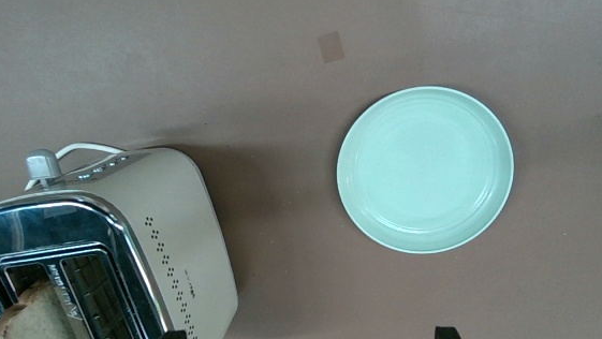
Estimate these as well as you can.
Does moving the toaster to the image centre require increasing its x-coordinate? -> Yes
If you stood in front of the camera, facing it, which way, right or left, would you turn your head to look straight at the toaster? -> Right
